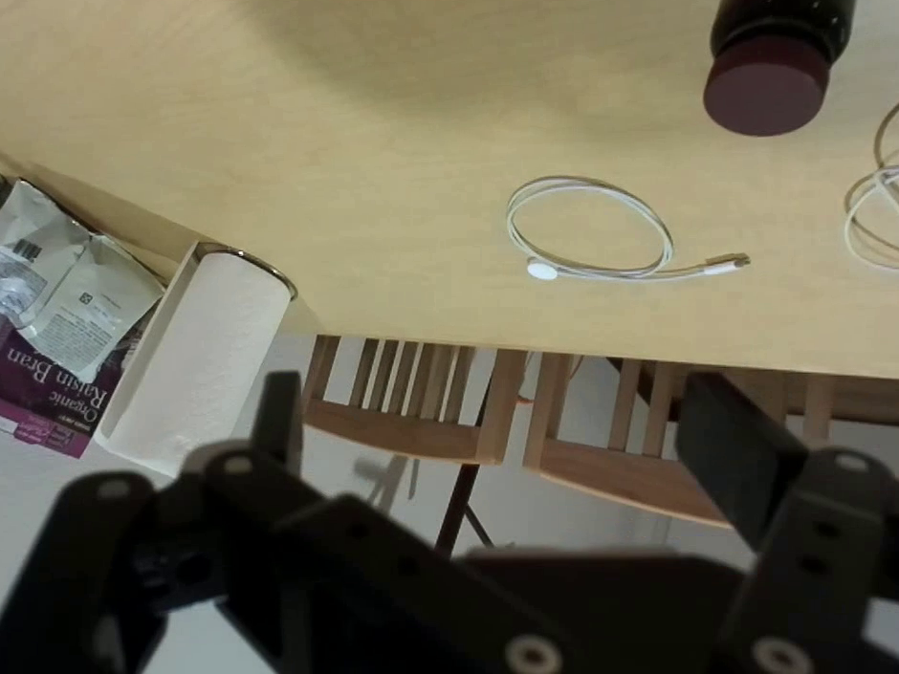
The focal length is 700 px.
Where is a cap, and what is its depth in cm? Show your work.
Position in the image: (766, 92)
Endpoints: (754, 135), (779, 35)
Apparent size = √((779 − 754)² + (135 − 35)²) = 103 px
Real size ≈ 3.9 cm
Distance from the camera = focal length × real size / apparent size = 700 × 3.9 / 103 = 26.5 cm
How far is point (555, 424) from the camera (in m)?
0.971
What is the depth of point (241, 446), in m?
0.120
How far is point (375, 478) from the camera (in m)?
1.708
